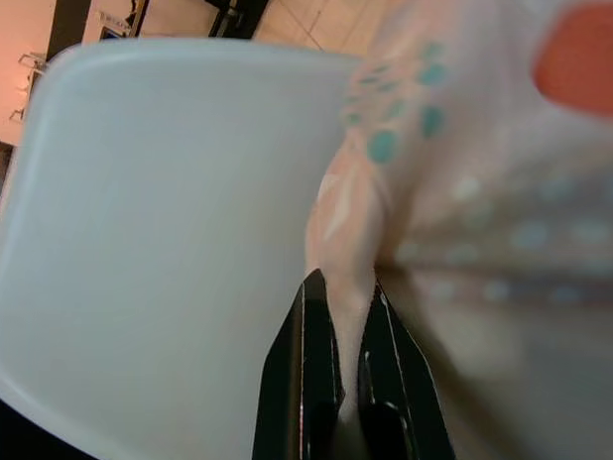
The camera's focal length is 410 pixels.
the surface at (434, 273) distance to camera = 3.8in.
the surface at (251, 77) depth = 9.9in.
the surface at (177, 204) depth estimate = 9.4in.
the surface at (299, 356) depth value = 2.9in.
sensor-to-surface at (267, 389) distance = 2.8in.
